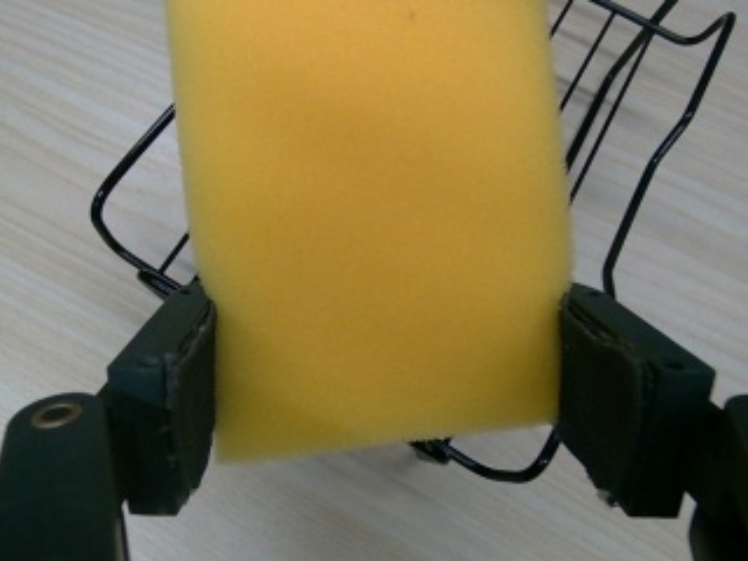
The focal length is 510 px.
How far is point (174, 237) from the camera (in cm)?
20.9
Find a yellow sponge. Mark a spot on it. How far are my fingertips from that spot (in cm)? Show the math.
Where the fingertips would meet: pixel (380, 309), depth: about 11.2 cm
Yellow sponge: pixel (368, 118), depth: about 8.7 cm
Ahead = object depth - fingertip depth = 8.7 - 11.2 = -2.5 cm
Right of the fingertips: about -0.4 cm
Down from the fingertips: about -3.4 cm
Total distance = sqrt(ahead^2 + right^2 + down^2) = sqrt((-2.5)^2 + (-0.4)^2 + (-3.4)^2) = 4.2 cm
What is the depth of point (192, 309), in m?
0.086
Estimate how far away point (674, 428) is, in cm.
6.7
